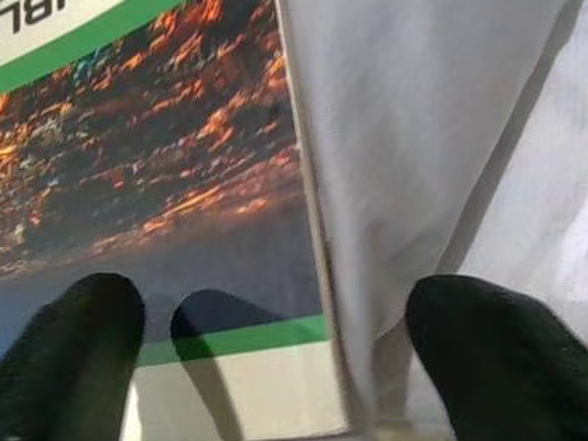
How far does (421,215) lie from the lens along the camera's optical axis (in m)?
0.114

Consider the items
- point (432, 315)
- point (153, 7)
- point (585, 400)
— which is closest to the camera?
point (585, 400)

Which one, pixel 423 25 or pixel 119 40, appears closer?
pixel 423 25

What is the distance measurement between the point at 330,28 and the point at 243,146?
0.089 ft

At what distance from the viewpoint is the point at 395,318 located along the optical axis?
120 mm

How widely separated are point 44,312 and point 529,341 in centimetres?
7.0

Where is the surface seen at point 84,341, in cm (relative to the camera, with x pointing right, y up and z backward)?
(-2.9, -1.7, -7.6)

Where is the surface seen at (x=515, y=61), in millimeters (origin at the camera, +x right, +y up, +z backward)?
(43, 31, -115)

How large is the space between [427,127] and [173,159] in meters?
0.052

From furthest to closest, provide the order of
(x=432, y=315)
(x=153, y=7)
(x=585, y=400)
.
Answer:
(x=153, y=7)
(x=432, y=315)
(x=585, y=400)

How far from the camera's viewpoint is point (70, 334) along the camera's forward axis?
76 mm

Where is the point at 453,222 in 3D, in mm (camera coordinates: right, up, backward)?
(33, -1, -122)

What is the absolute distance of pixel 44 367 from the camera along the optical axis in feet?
0.222

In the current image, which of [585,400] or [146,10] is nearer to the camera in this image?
[585,400]

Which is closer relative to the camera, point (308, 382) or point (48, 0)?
point (308, 382)

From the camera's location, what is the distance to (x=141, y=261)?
0.121 meters

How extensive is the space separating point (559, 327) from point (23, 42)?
0.139 m

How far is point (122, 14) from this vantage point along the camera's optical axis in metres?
0.129

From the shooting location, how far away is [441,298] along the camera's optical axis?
0.102m

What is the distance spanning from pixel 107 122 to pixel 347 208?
0.197ft

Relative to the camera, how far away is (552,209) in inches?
4.94

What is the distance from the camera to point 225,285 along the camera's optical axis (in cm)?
11.3

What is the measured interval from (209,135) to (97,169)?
30mm
